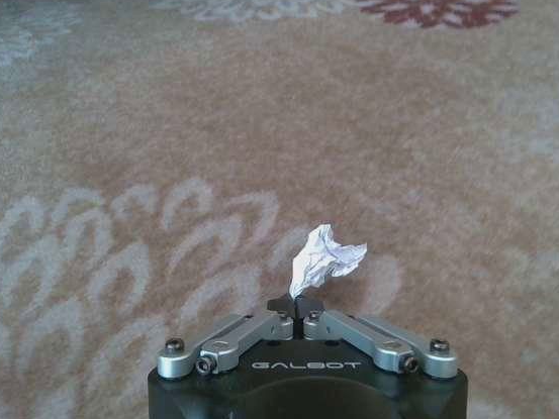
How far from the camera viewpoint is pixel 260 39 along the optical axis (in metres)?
0.50

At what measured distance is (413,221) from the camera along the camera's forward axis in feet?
0.88

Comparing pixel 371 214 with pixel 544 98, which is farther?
pixel 544 98

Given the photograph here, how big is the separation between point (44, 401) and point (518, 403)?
0.23 metres

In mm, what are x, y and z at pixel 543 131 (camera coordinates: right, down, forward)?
(221, -65, 333)

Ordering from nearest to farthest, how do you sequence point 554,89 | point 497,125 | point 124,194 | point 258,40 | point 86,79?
point 124,194 < point 497,125 < point 554,89 < point 86,79 < point 258,40

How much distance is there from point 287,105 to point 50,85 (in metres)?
0.28

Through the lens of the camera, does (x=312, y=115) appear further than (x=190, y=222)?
Yes

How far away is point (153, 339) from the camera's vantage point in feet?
0.71

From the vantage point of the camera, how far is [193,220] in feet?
0.92

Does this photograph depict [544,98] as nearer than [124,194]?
No

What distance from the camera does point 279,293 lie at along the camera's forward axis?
9.22 inches

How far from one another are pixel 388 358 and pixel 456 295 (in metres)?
0.12

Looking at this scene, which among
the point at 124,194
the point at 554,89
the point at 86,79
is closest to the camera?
the point at 124,194

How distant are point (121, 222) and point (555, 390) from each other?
27.5 cm

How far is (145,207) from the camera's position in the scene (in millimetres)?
294

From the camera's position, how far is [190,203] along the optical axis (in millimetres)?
294

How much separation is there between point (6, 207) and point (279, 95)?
0.854 feet

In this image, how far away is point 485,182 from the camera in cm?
29.2

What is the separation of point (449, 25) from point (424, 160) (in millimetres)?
285

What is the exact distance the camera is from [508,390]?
188 mm

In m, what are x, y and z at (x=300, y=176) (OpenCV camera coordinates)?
(0.016, -0.026, 0.309)

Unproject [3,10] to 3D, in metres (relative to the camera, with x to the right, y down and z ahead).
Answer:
(-0.460, -0.332, 0.650)
